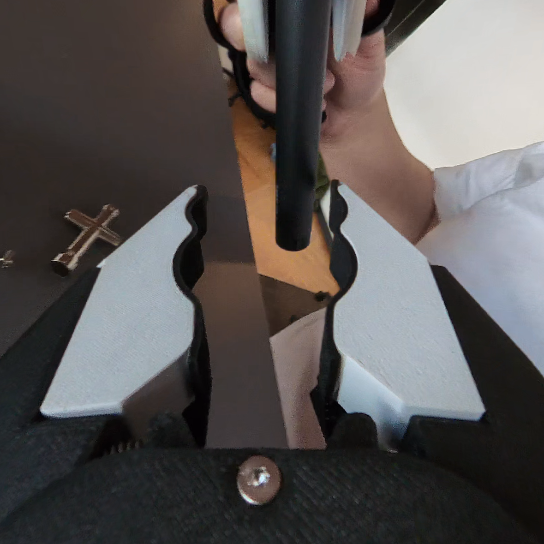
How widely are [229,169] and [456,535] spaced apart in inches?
11.07

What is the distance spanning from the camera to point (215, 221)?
252 millimetres

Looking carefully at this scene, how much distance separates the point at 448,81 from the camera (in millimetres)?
2452

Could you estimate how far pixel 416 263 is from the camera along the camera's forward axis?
0.307 ft

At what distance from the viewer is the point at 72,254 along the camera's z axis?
15.7cm

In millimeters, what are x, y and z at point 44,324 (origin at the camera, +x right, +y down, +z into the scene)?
(-48, 10, 80)

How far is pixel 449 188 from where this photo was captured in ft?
1.13

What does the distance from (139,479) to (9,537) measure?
0.01 meters

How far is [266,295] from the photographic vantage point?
200.3cm

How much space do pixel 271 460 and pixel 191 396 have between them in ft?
0.10

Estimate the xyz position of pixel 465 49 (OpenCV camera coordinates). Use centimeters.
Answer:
(136.0, -157.3, 240.5)

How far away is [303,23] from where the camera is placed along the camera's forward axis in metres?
0.10

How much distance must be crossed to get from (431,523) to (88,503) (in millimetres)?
43

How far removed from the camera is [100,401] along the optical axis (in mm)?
67

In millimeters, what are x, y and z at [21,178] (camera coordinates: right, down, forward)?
(-116, -45, 167)

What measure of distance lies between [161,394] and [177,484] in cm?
2.0

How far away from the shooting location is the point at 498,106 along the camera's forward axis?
216.9 centimetres
